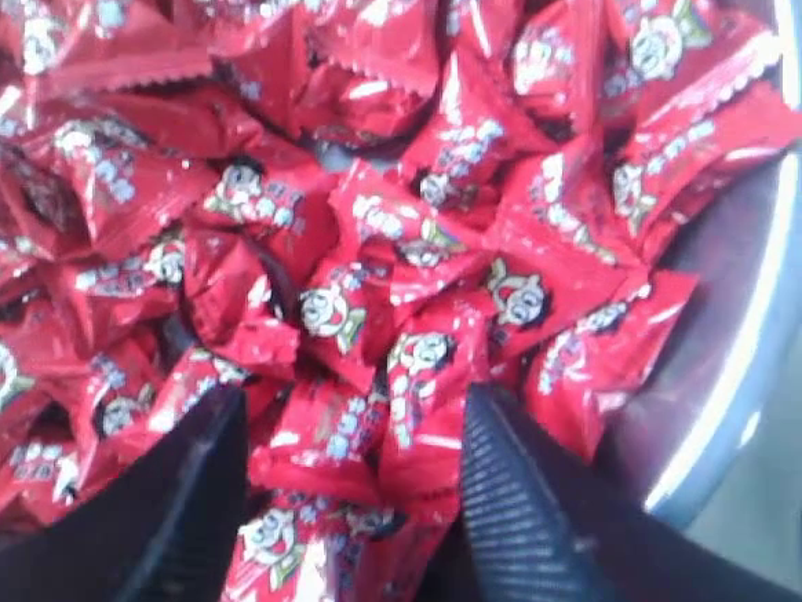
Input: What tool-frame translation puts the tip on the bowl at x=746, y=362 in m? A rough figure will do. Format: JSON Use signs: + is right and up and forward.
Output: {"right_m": 0.07, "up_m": 0.01, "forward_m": 0.00}
